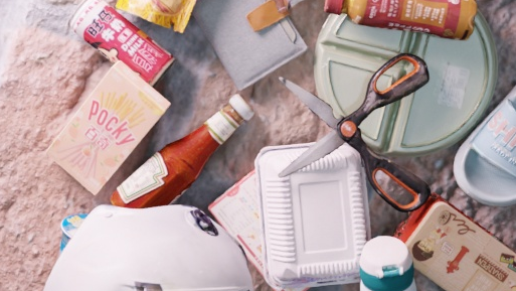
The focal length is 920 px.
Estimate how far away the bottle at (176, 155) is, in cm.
113.9
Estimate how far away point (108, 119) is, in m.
1.120
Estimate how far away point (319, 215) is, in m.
1.080
